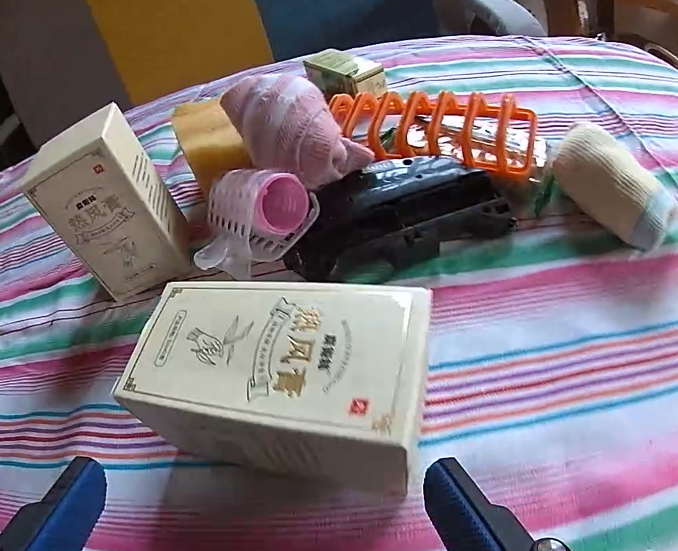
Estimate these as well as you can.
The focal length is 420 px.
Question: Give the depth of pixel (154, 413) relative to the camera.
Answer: About 11.9 cm.

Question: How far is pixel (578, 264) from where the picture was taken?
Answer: About 17.7 cm.

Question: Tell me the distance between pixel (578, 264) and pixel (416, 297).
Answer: About 10.9 cm.

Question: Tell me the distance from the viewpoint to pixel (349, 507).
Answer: About 12.7 cm.

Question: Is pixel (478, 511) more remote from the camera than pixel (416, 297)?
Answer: No.

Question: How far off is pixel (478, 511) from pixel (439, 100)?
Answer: About 19.9 cm.

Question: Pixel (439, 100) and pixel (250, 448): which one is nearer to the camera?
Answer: Pixel (250, 448).

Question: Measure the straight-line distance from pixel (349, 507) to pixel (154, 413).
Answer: About 7.4 cm.

